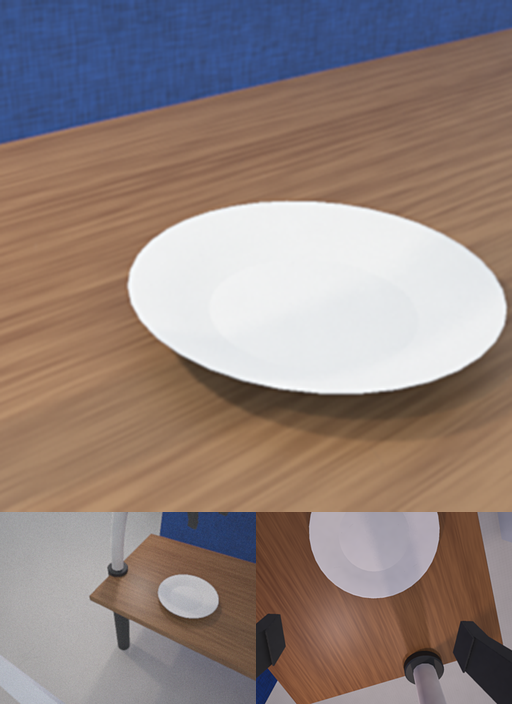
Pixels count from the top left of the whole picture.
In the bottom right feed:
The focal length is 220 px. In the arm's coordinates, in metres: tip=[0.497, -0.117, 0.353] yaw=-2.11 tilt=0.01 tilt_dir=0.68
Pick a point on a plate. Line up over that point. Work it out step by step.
Plate: pixel (374, 549)
Going straight down, the gripper lands at: (374, 544)
Gap right in the image ≈ 0.000 m
Gap up in the image ≈ -0.007 m
Image right, in the arm's axes = (cos(yaw), sin(yaw)) = (cos(-2.11), sin(-2.11)) = (-0.513, -0.858)
Image up, in the arm's axes = (-sin(yaw), cos(yaw)) = (0.858, -0.513)
Move = gap right × image right + gap up × image up = 0.000 × (-0.513, -0.858) + (-0.007) × (0.858, -0.513) = (-0.006, 0.004) m
Target = tip + move = (0.497, -0.117) + (-0.006, 0.004) = (0.491, -0.113) m
Distance to move = √((-0.006)² + 0.004²) = 0.007 m
Lined up already (within 0.02 m)? 0.007 < 0.02, so yes
